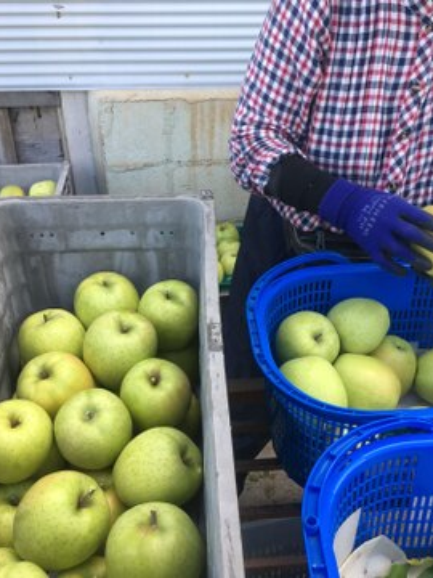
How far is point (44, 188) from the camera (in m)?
1.74
